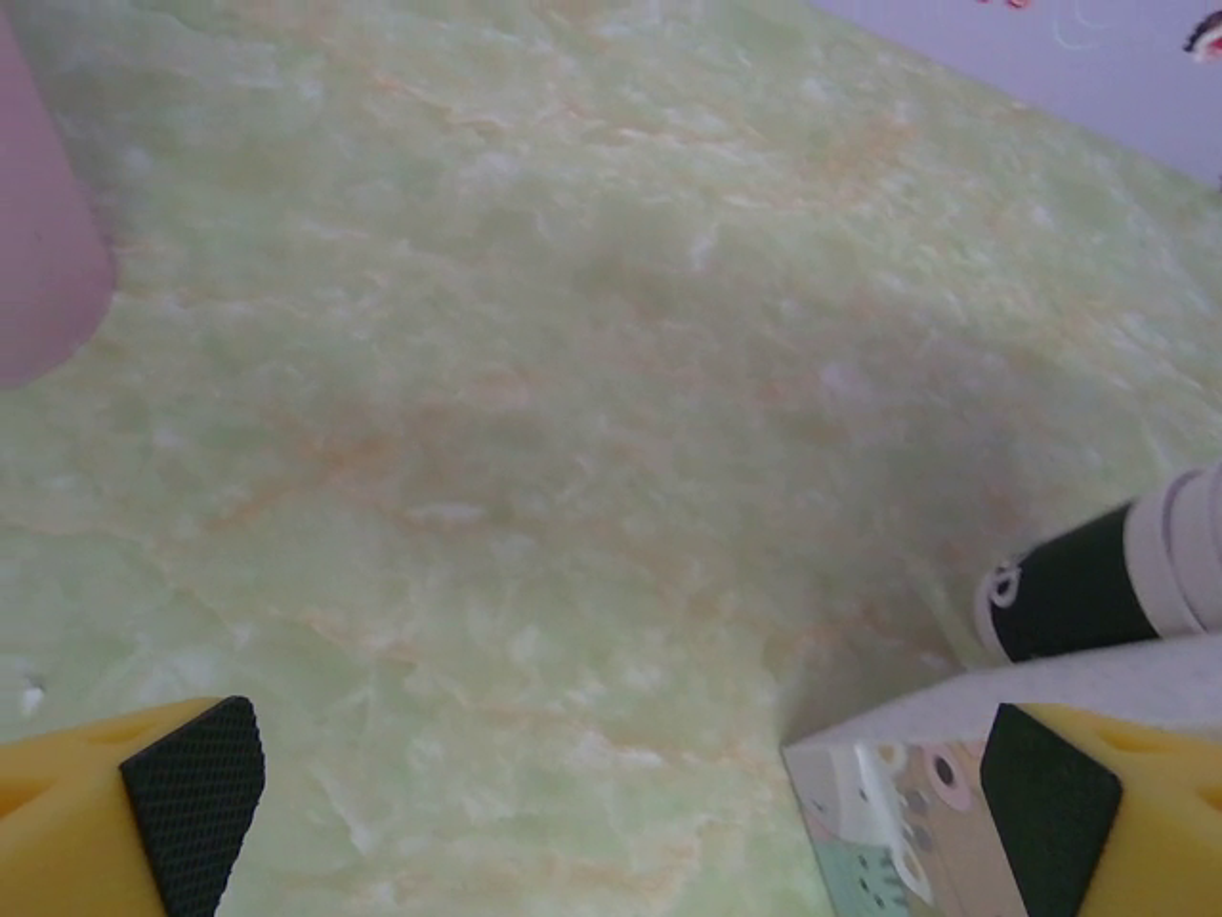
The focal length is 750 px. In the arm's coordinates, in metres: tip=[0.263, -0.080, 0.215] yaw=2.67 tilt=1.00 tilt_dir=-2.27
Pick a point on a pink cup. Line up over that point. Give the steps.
Pink cup: at (58, 272)
Where the gripper would land: (433, 772)
Gap right in the picture ≈ -0.152 m
Gap up in the picture ≈ 0.153 m
Picture right, in the arm's axes = (cos(yaw), sin(yaw)) = (cos(2.67), sin(2.67)) = (-0.891, 0.454)
Picture up, in the arm's axes = (-sin(yaw), cos(yaw)) = (-0.454, -0.891)
Move = gap right × picture right + gap up × picture up = -0.152 × (-0.891, 0.454) + 0.153 × (-0.454, -0.891) = (0.066, -0.205) m
Target = tip + move = (0.263, -0.080) + (0.066, -0.205) = (0.329, -0.285) m
Length of the move = √(0.066² + (-0.205)²) = 0.215 m
Lined up to begin with (within 0.02 m)? 0.215 ≥ 0.02, so no
